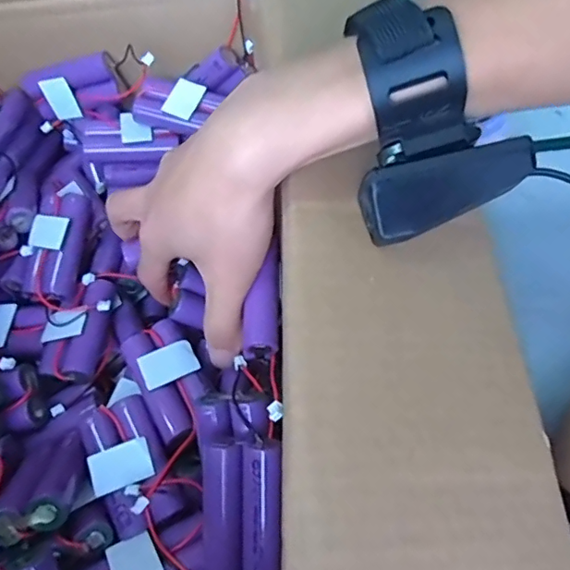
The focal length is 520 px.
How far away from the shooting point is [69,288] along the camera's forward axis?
1.084ft

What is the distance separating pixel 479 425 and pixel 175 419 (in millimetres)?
158

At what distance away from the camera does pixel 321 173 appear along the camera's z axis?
246 mm

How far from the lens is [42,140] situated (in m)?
0.404

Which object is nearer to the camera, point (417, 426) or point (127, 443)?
point (417, 426)

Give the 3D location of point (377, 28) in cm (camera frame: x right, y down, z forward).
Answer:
(3.4, -9.4, 18.9)

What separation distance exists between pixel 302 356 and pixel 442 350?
61mm

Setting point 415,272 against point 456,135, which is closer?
point 456,135

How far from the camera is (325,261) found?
220 mm

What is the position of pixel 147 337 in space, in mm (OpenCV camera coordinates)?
(-80, 31, 304)

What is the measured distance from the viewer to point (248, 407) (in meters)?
0.244

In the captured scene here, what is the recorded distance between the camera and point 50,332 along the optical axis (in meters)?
0.320

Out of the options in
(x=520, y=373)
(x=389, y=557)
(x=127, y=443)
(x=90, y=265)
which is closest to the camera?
(x=389, y=557)

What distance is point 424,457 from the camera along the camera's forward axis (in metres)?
0.192

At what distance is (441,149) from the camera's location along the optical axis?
0.692ft

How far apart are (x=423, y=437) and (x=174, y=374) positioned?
14.6 cm

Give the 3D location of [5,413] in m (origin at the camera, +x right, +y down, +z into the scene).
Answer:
(-0.155, 0.071, 0.290)

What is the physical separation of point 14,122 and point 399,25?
0.323 metres

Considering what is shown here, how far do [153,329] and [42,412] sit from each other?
0.078 metres

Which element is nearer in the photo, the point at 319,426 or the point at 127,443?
the point at 319,426

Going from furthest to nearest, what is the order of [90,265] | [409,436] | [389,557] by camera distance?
[90,265] → [409,436] → [389,557]

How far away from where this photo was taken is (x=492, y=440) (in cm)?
20.2
